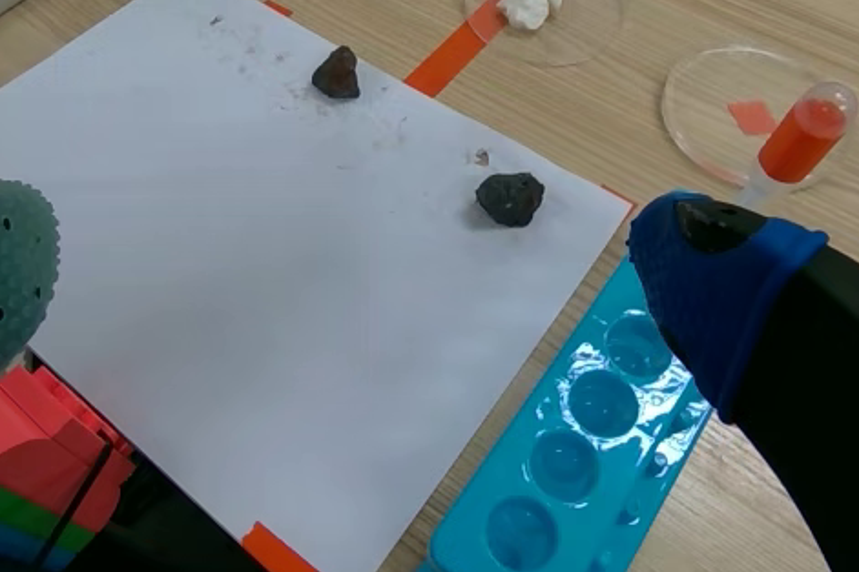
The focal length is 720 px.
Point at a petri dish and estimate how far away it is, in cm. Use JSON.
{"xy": [589, 20], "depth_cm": 40.4}
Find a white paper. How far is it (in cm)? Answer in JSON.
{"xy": [294, 308], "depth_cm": 30.8}
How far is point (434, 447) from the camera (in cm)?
27.4
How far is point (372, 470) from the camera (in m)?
0.269
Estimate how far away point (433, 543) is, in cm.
22.8
